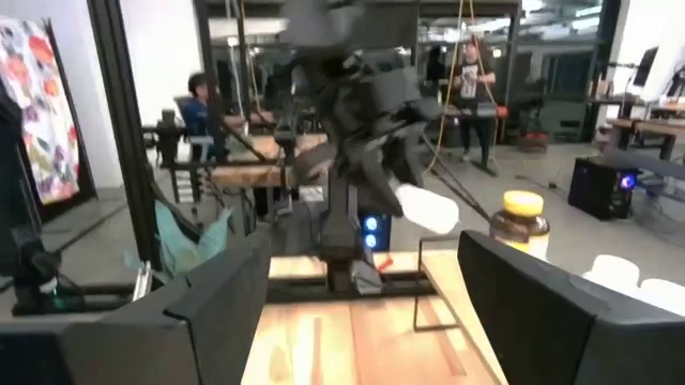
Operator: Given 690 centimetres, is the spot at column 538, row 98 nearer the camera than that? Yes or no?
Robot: Yes
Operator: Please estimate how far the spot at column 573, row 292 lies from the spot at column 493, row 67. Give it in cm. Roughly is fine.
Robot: I get 530 centimetres.
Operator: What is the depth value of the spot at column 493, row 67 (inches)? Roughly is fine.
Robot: 184 inches, roughly.
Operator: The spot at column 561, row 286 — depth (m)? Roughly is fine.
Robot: Roughly 0.07 metres from the viewpoint.
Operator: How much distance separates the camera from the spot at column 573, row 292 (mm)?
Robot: I'd estimate 67 millimetres.
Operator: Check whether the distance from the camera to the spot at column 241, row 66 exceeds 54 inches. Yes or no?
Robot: Yes
